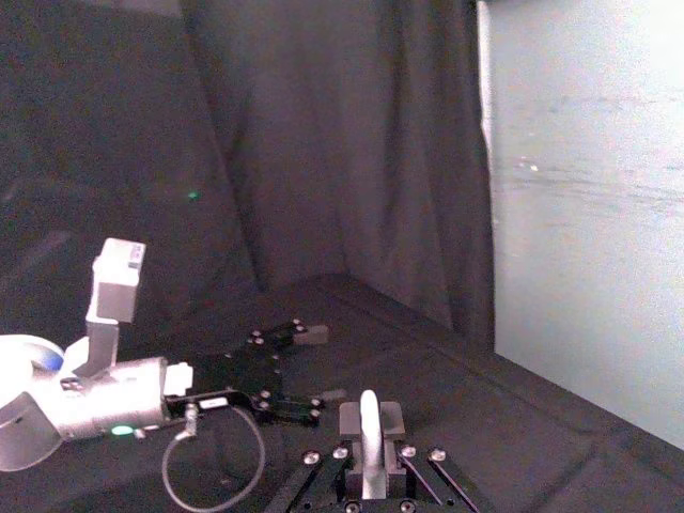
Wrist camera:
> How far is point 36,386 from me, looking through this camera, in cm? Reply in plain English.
31.9 cm from the camera.
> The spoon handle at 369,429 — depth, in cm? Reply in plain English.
Estimated at 14.2 cm.
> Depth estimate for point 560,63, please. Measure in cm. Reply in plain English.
Point 560,63 sits about 66.5 cm away.
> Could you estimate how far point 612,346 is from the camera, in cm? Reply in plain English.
Around 72.4 cm.
